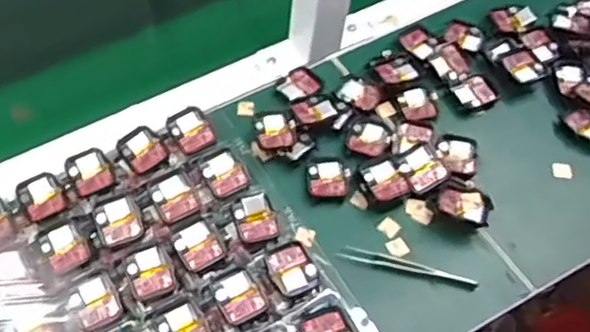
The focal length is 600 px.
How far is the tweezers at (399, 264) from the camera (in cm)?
50.8
